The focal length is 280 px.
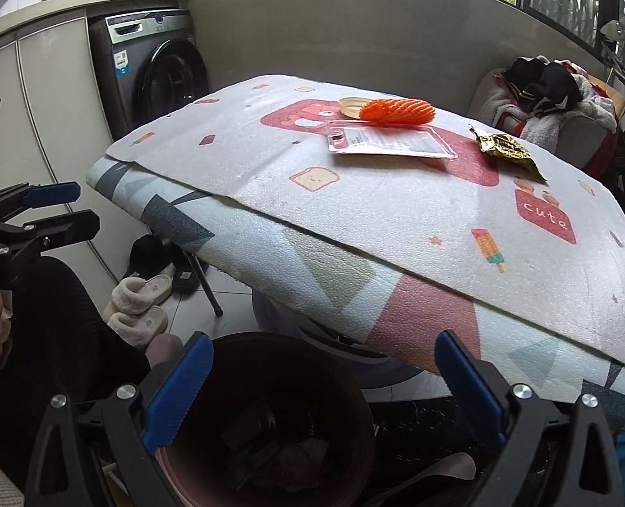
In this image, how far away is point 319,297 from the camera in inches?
7.55

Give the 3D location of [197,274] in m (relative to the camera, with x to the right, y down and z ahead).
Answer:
(-0.269, 0.048, 0.607)

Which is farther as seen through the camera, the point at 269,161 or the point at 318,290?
the point at 269,161

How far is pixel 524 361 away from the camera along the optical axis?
0.141 meters

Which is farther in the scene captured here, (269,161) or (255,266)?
(269,161)

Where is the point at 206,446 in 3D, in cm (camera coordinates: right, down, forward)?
(-15.4, 27.2, 30.1)

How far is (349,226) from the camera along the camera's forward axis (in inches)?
9.09

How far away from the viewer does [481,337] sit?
158mm

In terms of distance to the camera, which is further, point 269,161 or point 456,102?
point 456,102

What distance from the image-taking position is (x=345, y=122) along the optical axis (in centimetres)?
36.5

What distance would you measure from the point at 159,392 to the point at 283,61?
52.29 inches

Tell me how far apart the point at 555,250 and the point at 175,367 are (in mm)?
329

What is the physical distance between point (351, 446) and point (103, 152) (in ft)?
3.096

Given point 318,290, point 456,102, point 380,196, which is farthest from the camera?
point 456,102

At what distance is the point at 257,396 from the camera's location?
0.388 meters

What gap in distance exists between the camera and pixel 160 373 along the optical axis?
3.04 inches

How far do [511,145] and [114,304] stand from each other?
100.6 cm

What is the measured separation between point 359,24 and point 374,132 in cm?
97.4

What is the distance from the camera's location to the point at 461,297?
180mm

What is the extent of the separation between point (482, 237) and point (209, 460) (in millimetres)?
434

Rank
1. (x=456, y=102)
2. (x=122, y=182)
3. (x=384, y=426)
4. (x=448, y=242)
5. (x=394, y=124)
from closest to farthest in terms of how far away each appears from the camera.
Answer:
1. (x=448, y=242)
2. (x=122, y=182)
3. (x=394, y=124)
4. (x=384, y=426)
5. (x=456, y=102)

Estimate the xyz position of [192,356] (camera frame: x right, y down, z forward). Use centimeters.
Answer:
(-4.6, 3.9, 9.3)

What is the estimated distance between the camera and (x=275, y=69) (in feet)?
3.482
